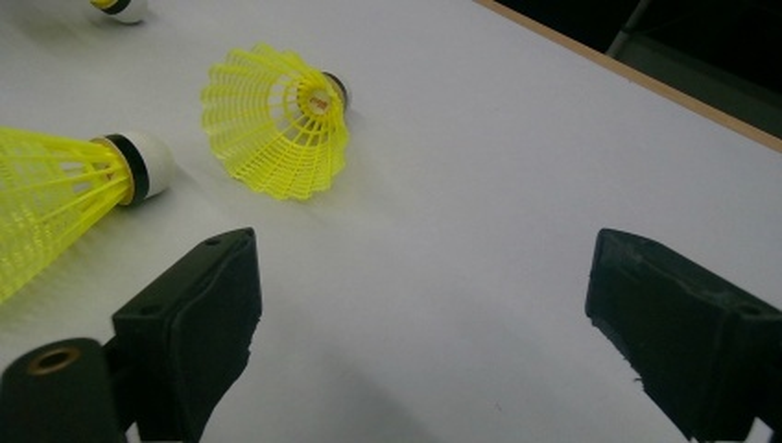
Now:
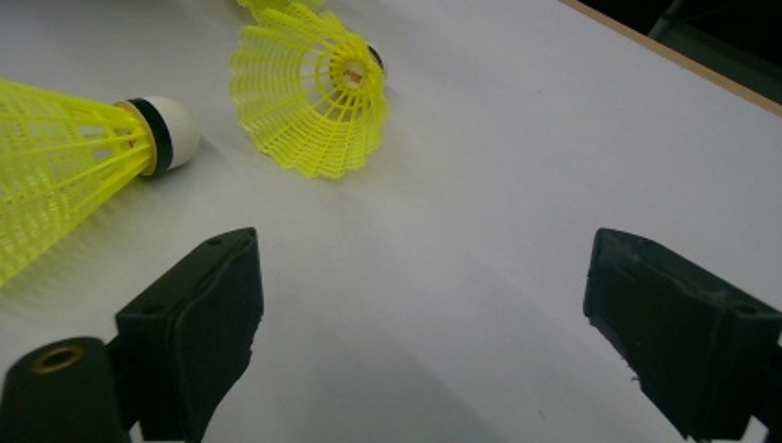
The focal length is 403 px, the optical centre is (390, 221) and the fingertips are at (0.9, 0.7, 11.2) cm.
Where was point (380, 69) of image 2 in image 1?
[343, 96]
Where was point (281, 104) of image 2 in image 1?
[251, 132]
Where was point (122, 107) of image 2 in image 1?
[99, 143]
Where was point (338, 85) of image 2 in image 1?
[305, 112]
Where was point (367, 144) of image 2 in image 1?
[332, 167]
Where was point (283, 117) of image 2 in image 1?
[253, 144]
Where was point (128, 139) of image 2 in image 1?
[106, 172]
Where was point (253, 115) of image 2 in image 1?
[225, 144]
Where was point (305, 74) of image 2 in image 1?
[273, 104]
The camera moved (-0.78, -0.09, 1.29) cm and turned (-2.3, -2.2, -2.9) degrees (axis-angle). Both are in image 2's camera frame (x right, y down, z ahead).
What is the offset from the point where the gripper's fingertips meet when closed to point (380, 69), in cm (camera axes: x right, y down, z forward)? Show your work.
In image 1: (343, 96)
Lens distortion: small
Corrected for the turn = (343, 96) rotated by (2.3, 2.2, 2.9) degrees = (365, 77)
Parallax in x = 365 - 380 = -15 px
Pixels from centre = 365 - 390 = -25 px
Depth = (focal length * move right - pixels from centre * move ahead) / parallax = (403 * (-0.78) - (-25) * 1.29) / (-15) = (-314.34 - (-32.25)) / (-15) = -282.09 / (-15) = 18.8 cm
Right of the camera = (x - centre x) * depth / focal length = (380 - 390) * 18.8 / 403 = -0.5 cm
Down from the camera = (y - centre y) * depth / focal length = (69 - 221) * 18.8 / 403 = -7.1 cm
Offset = (right, down, depth) - fingertips = (-0.5, -7.1, 18.8) - (0.9, 0.7, 11.2) = (-1.4, -7.8, 7.6) cm
Between the fingers? no
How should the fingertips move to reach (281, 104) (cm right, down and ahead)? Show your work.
In image 1: (251, 132)
Lens distortion: small
Corrected for the turn = (251, 132) rotated by (2.3, 2.2, 2.9) degrees = (272, 110)
Parallax in x = 272 - 281 = -9 px, too small to triangulate
Depth: about 17.4 cm
Right of the camera = (x - centre x) * depth / focal length = (281 - 390) * 17.4 / 403 = -4.7 cm
Down from the camera = (y - centre y) * depth / focal length = (104 - 221) * 17.4 / 403 = -5.1 cm
Offset = (right, down, depth) - fingertips = (-4.7, -5.1, 17.4) - (0.9, 0.7, 11.2) = (-5.6, -5.8, 6.2) cm
Between the fingers? no
